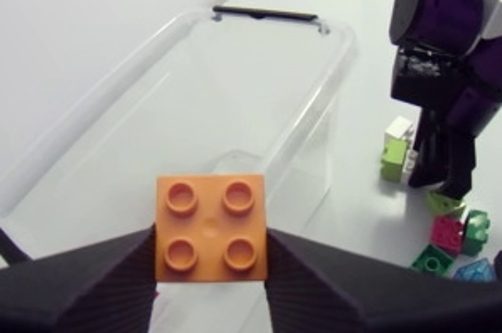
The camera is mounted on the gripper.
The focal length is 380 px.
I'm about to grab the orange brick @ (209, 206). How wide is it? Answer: ~3.1 centimetres
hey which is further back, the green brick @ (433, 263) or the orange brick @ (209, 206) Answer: The green brick
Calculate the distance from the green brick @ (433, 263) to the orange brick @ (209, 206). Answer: ~27.7 centimetres
